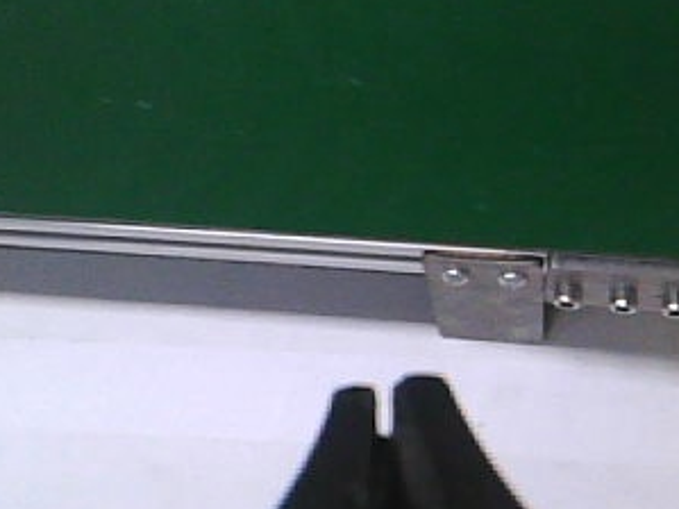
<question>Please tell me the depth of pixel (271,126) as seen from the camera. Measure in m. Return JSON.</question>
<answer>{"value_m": 0.326}</answer>
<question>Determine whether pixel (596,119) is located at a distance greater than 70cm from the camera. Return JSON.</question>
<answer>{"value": false}</answer>
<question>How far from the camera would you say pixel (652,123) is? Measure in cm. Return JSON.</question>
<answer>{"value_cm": 30.9}</answer>
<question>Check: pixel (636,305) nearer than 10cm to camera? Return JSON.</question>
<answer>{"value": false}</answer>
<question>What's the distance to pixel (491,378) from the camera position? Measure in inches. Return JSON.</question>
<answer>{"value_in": 14.3}</answer>
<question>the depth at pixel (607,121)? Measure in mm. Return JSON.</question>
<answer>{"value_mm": 311}</answer>
